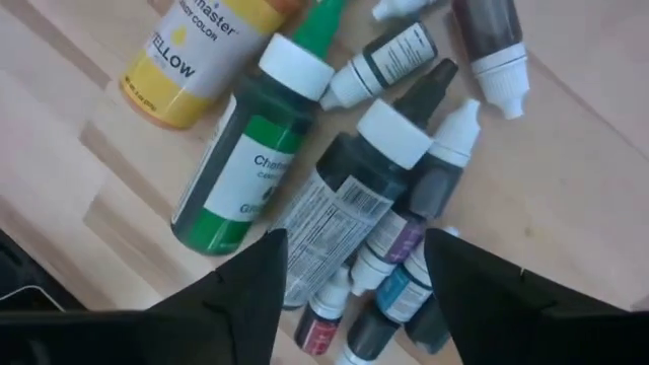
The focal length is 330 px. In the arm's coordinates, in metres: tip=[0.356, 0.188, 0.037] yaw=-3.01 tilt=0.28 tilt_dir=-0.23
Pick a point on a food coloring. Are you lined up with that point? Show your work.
Food coloring: at (335, 173)
Spot straight below the gripper: (364, 223)
Offset right in the picture: about -0.012 m
Offset up in the picture: about 0.019 m
Picture right, in the arm's axes = (cos(yaw), sin(yaw)) = (cos(-3.01), sin(-3.01)) = (-0.991, -0.131)
Picture up, in the arm's axes = (-sin(yaw), cos(yaw)) = (0.131, -0.991)
Move = offset right * picture right + offset up * picture up = -0.012 * (-0.991, -0.131) + 0.019 * (0.131, -0.991) = (0.014, -0.017) m
New position = tip + move = (0.356, 0.188) + (0.014, -0.017) = (0.370, 0.171) m
Distance to move = sqrt(0.014^2 + (-0.017)^2) = 0.022 m
Lined up (within 0.02 m)? 0.022 >= 0.02, so no
